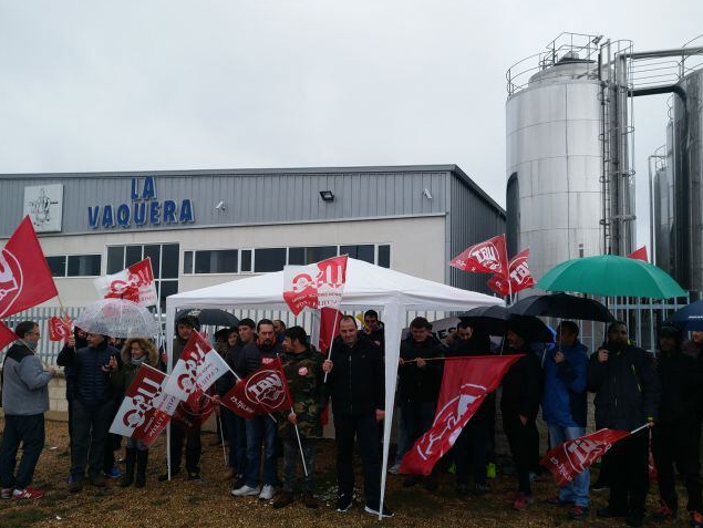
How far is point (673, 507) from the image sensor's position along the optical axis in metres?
6.03

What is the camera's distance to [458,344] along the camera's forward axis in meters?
7.22

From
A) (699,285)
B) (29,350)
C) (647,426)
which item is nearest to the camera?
(647,426)

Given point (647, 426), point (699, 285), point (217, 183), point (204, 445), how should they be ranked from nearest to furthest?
point (647, 426)
point (204, 445)
point (699, 285)
point (217, 183)

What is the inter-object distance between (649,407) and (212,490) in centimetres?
489

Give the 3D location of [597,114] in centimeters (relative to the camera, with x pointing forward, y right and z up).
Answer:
(1385, 551, 334)

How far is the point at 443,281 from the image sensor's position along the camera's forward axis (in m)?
16.8

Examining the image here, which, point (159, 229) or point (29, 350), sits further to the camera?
point (159, 229)

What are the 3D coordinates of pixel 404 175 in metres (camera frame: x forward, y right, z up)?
(18.22, 1.56, 2.60)

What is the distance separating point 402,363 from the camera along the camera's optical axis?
7300mm

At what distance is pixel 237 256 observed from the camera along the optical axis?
1978 centimetres

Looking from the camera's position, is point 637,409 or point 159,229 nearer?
point 637,409

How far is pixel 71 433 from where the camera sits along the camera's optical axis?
748 cm

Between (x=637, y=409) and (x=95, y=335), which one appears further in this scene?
(x=95, y=335)

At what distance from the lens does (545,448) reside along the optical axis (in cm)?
863

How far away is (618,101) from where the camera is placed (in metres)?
13.9

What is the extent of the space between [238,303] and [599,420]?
4305 mm

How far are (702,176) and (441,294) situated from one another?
8600 mm

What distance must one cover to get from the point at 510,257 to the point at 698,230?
4.06m

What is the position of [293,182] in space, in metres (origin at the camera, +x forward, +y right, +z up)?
(19.71, -1.82, 2.59)

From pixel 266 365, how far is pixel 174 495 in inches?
78.1

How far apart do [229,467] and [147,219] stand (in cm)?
1555

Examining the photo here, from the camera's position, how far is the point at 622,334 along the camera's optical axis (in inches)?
239
